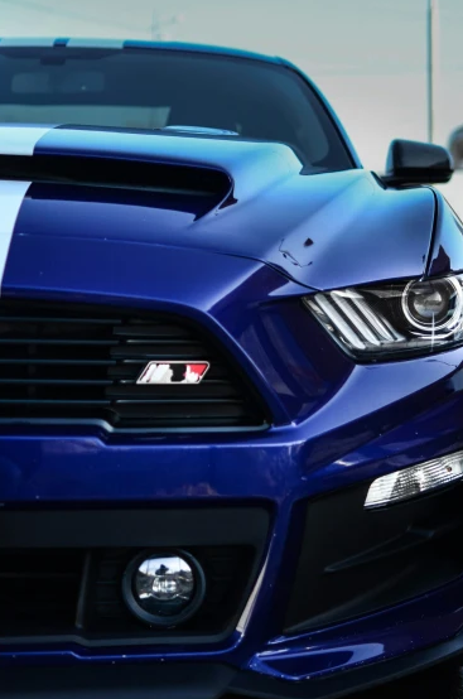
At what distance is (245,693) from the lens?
5.30ft

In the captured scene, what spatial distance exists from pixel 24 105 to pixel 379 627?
2061 mm

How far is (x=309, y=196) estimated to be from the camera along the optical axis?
6.46ft

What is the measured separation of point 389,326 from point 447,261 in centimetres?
22

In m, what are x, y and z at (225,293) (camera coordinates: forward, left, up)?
(1.63, 0.01, 0.09)

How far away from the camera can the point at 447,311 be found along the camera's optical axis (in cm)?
184

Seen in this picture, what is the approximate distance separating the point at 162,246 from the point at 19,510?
45cm

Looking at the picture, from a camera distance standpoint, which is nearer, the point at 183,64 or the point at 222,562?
the point at 222,562

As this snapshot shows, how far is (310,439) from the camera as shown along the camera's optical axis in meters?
1.60

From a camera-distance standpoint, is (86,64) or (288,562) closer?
(288,562)

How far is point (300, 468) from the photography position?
1593mm

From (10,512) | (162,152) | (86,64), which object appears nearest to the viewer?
(10,512)

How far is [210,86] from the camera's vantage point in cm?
320

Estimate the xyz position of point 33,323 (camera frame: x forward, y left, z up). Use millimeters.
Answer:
(1624, 298, 39)

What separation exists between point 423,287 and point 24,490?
0.75m

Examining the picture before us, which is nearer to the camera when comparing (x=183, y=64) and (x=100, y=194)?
(x=100, y=194)

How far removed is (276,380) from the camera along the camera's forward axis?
162 centimetres

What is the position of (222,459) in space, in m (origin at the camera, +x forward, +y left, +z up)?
(1.57, 0.01, -0.16)

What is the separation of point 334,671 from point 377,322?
545 mm

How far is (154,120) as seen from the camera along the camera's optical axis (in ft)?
10.7

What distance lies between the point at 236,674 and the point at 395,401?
0.47 metres

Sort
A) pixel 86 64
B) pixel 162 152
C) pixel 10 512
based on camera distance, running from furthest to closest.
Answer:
pixel 86 64
pixel 162 152
pixel 10 512

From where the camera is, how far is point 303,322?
168cm
